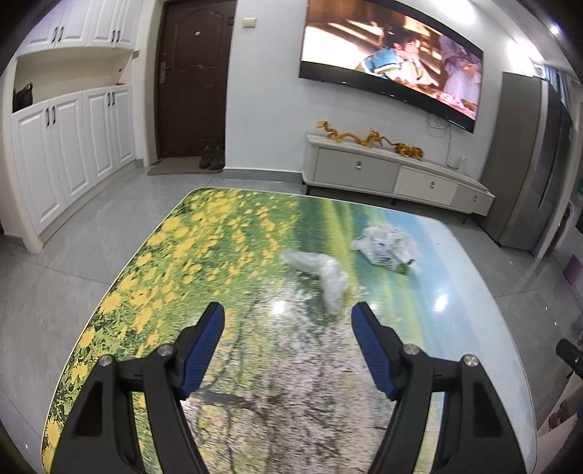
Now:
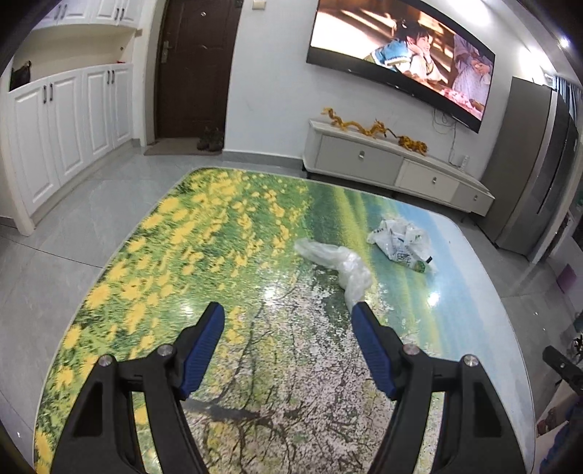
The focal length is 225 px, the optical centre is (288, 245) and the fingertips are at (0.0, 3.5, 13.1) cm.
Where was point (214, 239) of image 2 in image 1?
[211, 252]
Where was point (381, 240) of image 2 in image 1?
[364, 246]
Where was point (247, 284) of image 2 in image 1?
[239, 290]
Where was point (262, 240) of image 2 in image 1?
[253, 251]
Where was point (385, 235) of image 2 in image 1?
[367, 241]
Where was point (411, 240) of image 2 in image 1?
[391, 244]
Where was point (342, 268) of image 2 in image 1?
[321, 273]
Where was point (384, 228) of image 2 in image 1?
[367, 235]
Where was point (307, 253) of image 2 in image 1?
[292, 262]
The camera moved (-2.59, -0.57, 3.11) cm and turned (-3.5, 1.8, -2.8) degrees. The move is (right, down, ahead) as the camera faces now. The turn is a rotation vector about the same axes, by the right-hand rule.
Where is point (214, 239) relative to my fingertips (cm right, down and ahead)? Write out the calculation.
Same point in image 1: (211, 252)
Lens distortion: too large to triangulate
Estimated depth ~ 25.9 cm
Right of the camera ~ -8.9 cm
Down from the camera ~ -0.8 cm
Offset = (right, down, depth) - fingertips = (-8.9, -0.8, 25.9) - (0.0, 3.5, 13.1) = (-8.9, -4.3, 12.8) cm
Would closing now pinch that exact spot? no
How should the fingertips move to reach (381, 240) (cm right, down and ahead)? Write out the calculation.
Same point in image 1: (364, 246)
Lens distortion: too large to triangulate
Estimated depth ~ 28.3 cm
Right of the camera ~ 12.5 cm
Down from the camera ~ -0.7 cm
Offset = (right, down, depth) - fingertips = (12.5, -0.7, 28.3) - (0.0, 3.5, 13.1) = (12.5, -4.2, 15.2) cm
Would closing now pinch that exact spot? no
